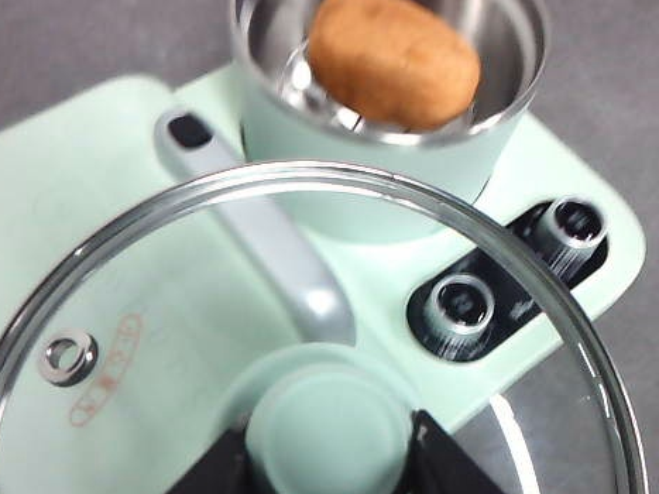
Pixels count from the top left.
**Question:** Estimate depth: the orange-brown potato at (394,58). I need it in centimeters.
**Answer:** 31.9cm

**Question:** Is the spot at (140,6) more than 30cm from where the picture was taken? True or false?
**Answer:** True

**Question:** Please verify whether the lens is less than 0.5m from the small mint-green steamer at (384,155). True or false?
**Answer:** True

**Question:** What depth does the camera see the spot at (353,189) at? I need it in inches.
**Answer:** 7.0in

